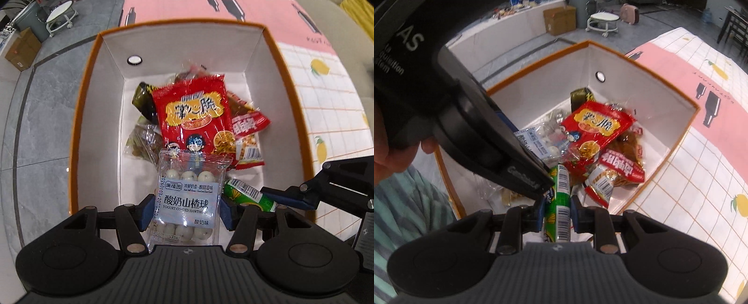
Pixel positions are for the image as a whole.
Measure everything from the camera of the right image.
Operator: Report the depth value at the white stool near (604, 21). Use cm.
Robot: Maybe 110.9 cm.
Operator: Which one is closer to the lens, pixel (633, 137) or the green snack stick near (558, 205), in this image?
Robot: The green snack stick near (558, 205).
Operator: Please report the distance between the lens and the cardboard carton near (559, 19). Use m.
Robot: 1.179 m, roughly.
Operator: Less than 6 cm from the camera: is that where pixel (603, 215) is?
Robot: No.
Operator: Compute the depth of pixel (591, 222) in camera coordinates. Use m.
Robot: Roughly 0.094 m from the viewpoint.
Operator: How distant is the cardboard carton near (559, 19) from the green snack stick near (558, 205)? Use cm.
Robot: Estimated: 162.6 cm.
